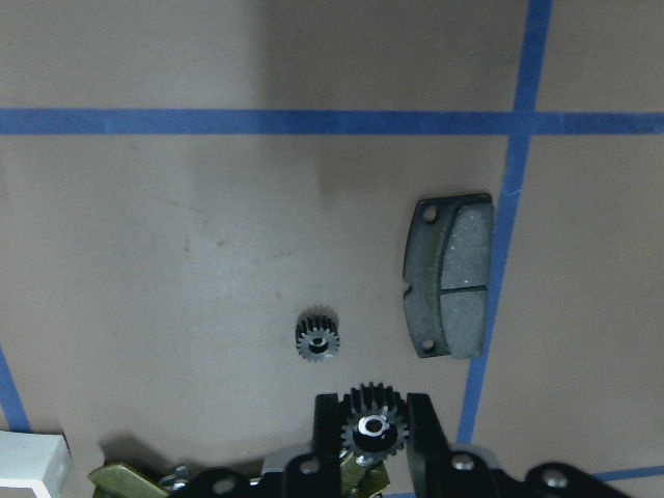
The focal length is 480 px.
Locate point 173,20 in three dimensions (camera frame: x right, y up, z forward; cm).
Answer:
(-5.9, 8.4, 17.6)

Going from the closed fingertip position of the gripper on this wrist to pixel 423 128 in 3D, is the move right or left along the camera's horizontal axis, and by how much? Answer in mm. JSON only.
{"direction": "right", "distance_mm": 26}

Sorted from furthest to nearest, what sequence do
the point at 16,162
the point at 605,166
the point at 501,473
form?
the point at 605,166 → the point at 16,162 → the point at 501,473

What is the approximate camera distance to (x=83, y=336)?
229 millimetres

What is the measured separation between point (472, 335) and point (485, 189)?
75 mm

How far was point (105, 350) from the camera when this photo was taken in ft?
0.768

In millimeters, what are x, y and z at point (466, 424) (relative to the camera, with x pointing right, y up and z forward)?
(79, -105, 289)

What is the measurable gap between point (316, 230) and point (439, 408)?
13.6 centimetres

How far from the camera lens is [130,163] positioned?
19.6 centimetres

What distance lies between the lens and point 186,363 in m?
0.244

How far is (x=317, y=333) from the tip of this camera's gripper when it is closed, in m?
0.077

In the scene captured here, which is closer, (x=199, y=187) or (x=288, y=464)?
(x=288, y=464)

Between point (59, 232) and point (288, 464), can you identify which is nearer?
point (288, 464)

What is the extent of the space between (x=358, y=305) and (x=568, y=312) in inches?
4.59

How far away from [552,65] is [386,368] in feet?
0.547

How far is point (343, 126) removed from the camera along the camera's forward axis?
7.90 inches

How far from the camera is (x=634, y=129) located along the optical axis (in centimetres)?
21.8

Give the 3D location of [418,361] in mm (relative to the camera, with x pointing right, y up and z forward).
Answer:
(46, -60, 263)

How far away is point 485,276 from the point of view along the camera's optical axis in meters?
0.231

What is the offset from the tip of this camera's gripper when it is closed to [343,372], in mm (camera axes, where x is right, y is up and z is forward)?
(-7, -8, 99)

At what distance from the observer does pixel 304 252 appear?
0.737 feet

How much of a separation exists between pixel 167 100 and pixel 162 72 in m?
0.010

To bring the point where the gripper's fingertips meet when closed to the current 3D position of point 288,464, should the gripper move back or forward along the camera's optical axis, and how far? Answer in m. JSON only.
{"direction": "back", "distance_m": 0.048}

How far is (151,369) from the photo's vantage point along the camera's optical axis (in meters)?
0.243

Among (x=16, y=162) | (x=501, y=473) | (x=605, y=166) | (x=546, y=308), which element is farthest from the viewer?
(x=546, y=308)

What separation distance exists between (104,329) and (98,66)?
119mm

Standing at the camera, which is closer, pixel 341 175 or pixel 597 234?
pixel 341 175
